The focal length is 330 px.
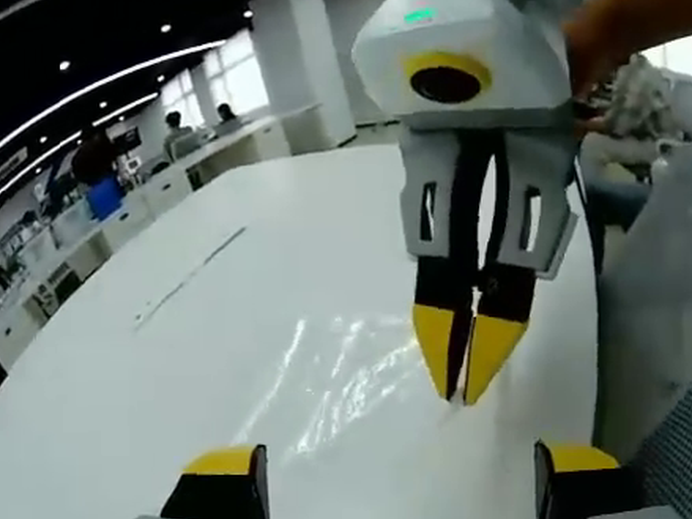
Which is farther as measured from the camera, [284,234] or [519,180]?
[284,234]

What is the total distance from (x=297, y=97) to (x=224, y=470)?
5062 mm

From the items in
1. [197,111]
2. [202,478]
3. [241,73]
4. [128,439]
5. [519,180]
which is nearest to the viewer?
[202,478]

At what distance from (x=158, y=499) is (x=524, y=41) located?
362 mm

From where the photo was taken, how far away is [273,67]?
439.9 cm

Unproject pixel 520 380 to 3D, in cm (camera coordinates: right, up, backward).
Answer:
(13.2, -9.2, -21.8)

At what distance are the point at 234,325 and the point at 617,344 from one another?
40.0cm

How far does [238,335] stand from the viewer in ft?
1.183

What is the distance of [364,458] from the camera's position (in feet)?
0.665

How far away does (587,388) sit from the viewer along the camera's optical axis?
0.621 ft

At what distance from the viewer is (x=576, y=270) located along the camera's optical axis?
0.998ft

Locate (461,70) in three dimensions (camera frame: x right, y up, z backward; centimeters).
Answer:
(3.4, 6.1, -9.0)

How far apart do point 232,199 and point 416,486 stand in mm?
858

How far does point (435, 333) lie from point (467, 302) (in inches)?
0.90

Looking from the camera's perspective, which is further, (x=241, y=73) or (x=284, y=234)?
(x=241, y=73)

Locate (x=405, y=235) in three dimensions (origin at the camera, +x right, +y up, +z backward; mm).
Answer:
(31, 13, -173)

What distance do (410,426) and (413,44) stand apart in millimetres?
228

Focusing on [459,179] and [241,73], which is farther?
[241,73]

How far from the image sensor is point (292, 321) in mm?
358

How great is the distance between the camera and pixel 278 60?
4299mm

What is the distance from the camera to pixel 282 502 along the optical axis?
18.4cm

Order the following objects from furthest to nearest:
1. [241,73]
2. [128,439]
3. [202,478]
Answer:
[241,73]
[128,439]
[202,478]

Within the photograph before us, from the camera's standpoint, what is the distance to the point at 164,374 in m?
0.331
